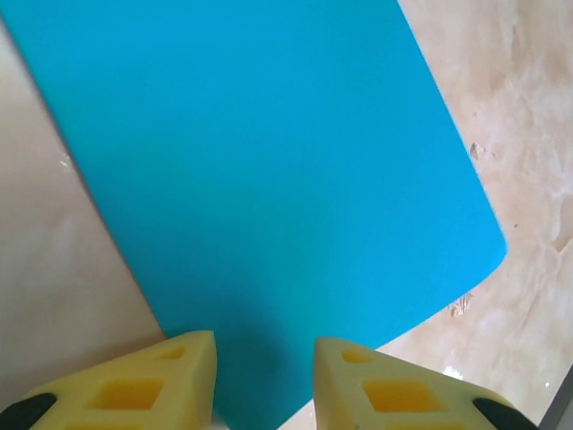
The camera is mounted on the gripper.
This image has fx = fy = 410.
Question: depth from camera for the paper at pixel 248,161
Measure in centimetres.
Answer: about 9.7 centimetres

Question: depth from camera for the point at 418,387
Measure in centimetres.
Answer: about 7.2 centimetres

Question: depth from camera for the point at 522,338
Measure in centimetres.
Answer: about 19.6 centimetres

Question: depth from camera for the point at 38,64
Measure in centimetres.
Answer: about 7.1 centimetres

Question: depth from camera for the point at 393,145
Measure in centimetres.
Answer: about 12.3 centimetres

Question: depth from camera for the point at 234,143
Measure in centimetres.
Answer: about 9.5 centimetres

